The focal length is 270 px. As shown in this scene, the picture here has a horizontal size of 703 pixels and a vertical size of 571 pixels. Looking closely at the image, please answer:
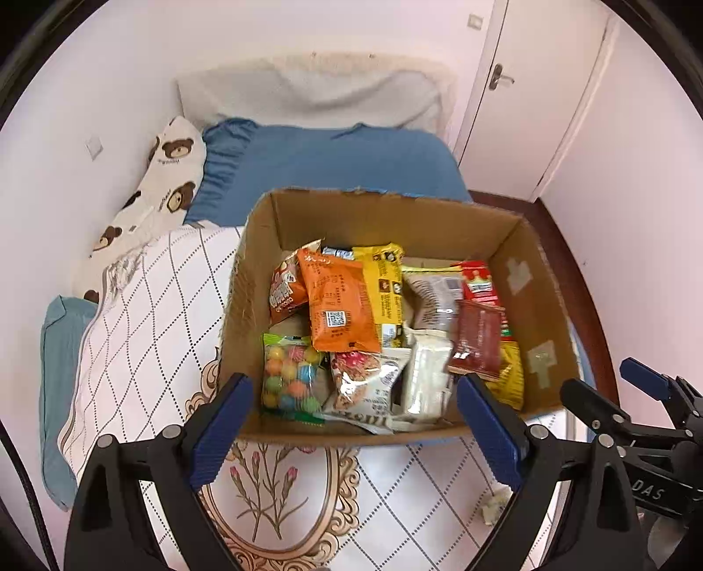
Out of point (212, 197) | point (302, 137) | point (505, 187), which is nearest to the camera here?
point (212, 197)

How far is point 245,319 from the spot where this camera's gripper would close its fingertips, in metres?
0.11

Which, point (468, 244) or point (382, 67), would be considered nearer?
point (468, 244)

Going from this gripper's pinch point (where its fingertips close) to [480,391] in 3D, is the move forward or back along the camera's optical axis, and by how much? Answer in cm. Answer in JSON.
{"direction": "back", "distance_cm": 3.9}

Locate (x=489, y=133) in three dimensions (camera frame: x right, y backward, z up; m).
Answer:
(0.793, -1.219, 0.954)

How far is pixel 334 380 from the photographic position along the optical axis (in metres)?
0.22

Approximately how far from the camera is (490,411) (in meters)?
0.08

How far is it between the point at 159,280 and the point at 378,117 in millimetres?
1239

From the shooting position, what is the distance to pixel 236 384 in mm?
95

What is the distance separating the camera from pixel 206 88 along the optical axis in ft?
2.77

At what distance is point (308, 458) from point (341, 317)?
0.14m

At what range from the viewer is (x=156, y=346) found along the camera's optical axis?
24.9 centimetres

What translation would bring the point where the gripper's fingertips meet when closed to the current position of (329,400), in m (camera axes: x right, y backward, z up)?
(-0.020, -0.087, -0.053)

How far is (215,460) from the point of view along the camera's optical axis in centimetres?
6.8

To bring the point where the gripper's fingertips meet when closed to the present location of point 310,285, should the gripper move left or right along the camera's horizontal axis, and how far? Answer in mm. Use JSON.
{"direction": "left", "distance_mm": 35}

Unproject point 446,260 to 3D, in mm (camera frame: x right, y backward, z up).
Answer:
(118, -330, 46)

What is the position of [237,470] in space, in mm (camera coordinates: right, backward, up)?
(-113, -208, -170)

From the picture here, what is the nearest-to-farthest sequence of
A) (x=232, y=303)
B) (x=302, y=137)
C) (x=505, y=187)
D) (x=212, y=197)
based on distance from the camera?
(x=232, y=303), (x=212, y=197), (x=302, y=137), (x=505, y=187)

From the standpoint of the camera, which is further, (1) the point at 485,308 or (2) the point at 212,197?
(2) the point at 212,197

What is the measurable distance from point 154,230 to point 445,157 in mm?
1209

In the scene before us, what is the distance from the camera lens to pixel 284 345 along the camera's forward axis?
0.24 metres

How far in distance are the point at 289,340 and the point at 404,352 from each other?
106 millimetres

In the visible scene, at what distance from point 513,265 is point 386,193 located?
0.18 m

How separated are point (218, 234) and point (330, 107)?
3.577 ft

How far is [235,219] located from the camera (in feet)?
2.54

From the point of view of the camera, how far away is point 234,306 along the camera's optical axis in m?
0.18

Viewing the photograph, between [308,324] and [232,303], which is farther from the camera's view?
[308,324]
